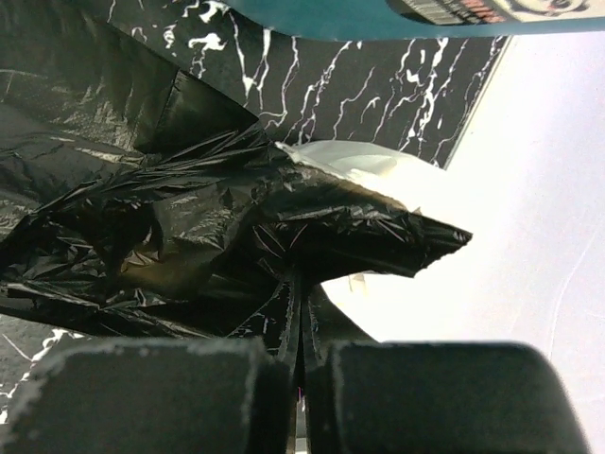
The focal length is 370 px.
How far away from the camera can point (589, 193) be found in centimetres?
35.2

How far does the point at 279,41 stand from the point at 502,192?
0.298 meters

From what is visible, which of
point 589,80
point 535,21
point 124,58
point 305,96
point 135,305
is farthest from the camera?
point 589,80

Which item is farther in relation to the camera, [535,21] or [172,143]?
[172,143]

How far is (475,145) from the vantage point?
412mm

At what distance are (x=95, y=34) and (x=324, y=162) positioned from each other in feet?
0.483

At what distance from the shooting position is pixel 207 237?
139 millimetres

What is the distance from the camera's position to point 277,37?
0.846 ft

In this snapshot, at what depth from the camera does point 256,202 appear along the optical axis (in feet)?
0.442

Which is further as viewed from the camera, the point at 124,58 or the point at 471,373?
the point at 124,58

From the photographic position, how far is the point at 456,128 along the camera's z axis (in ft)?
1.269

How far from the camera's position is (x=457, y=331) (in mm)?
408

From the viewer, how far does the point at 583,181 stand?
0.359 metres

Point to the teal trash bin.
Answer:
(378, 14)

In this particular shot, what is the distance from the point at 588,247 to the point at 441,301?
152 mm

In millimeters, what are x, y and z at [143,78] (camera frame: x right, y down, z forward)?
(-95, -89, 213)

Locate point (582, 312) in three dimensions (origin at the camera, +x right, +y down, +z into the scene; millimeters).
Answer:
(250, 74, 331)

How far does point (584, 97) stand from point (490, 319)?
24.9cm
